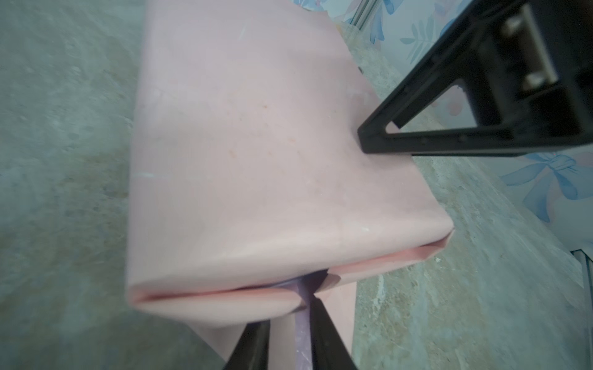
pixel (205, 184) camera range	3 in
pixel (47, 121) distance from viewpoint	5 in
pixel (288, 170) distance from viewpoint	4 in
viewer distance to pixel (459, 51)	4 in
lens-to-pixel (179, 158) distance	3 in
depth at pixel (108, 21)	8 in
